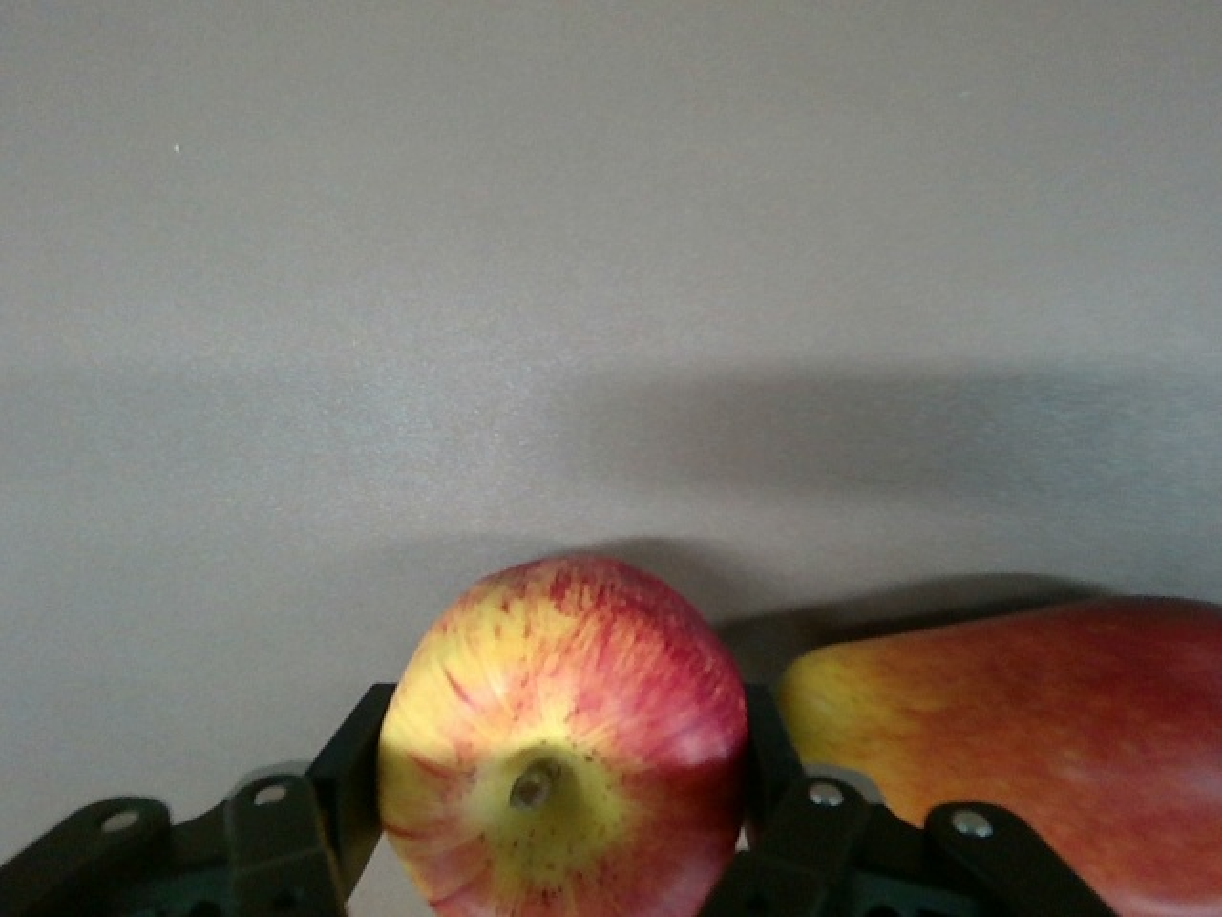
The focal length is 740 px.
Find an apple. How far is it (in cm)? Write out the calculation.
Location: (562, 746)
Endpoints: (380, 736), (745, 736)
Size in the image = 745 − 380 = 365 px
Physical size ≈ 6.3 cm
Distance from the camera = focal length × physical size / size in the image = 740 × 6.3 / 365 = 12.8 cm
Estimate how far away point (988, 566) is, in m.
0.178
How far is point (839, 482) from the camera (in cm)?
18.1
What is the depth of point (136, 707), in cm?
20.8
